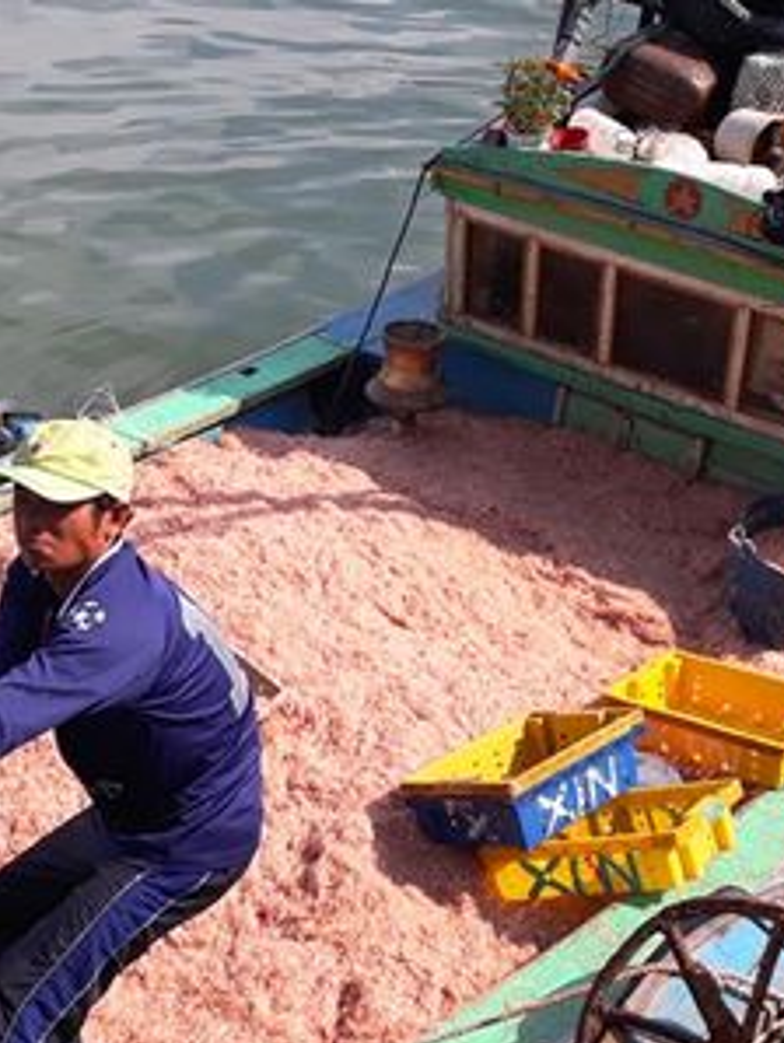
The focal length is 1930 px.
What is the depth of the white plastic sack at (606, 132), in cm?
705.9
